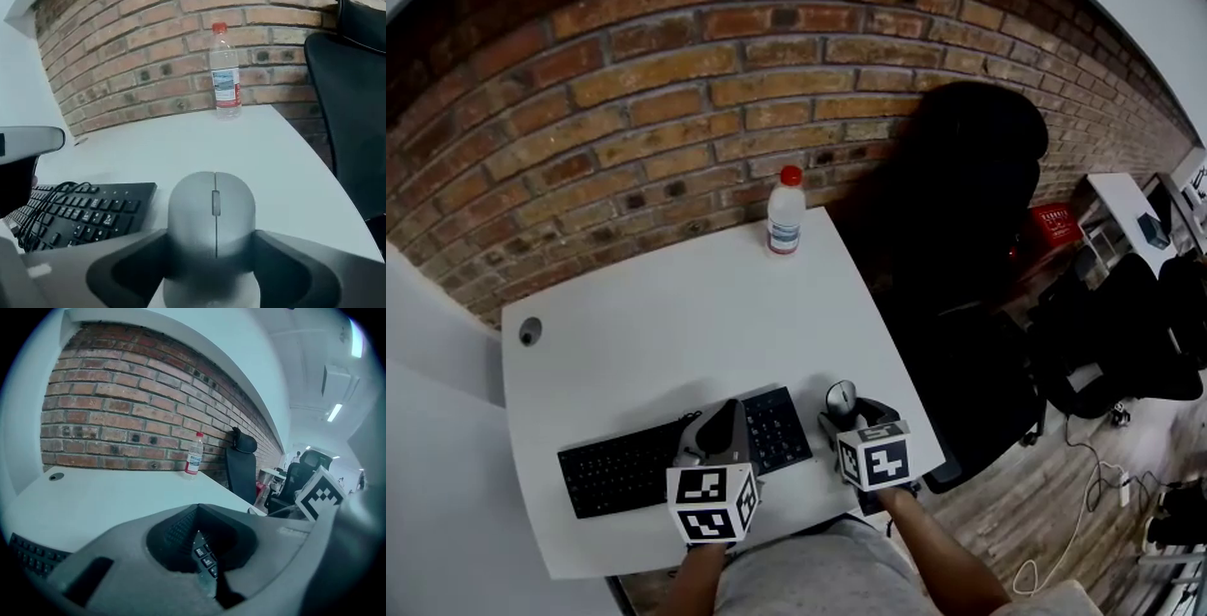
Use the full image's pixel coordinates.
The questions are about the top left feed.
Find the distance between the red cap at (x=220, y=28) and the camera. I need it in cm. 26.0 cm.
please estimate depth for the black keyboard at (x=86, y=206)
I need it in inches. 6.3 in.
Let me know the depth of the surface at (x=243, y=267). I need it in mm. 72 mm.
